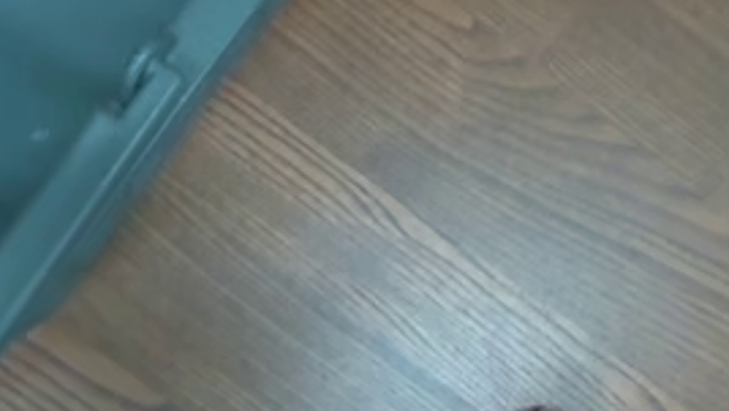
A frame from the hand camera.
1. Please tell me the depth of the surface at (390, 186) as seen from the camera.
52.6 cm
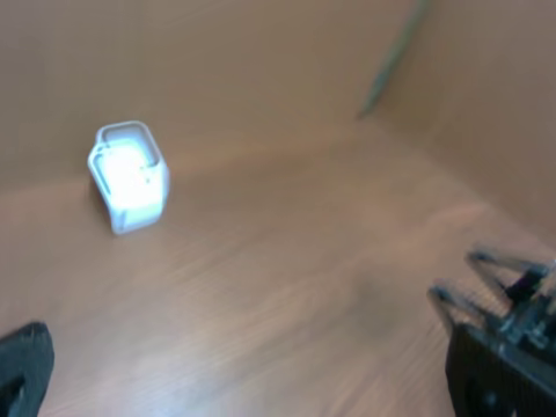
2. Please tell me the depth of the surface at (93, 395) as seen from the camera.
41.2 cm
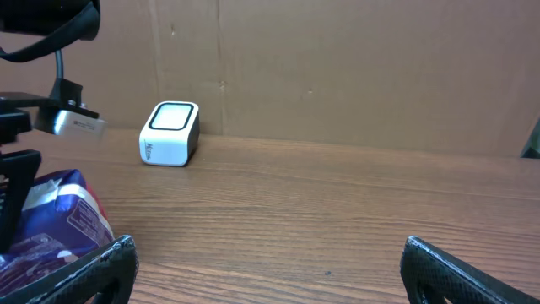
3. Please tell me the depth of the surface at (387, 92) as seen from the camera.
56.9 cm
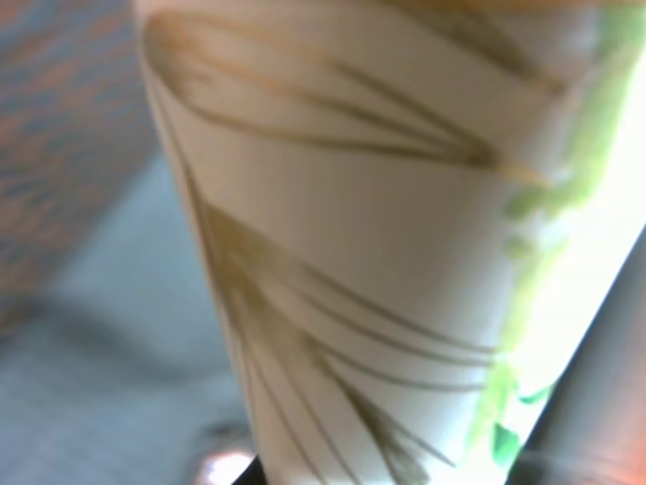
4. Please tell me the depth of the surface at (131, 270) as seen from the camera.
38.3 cm
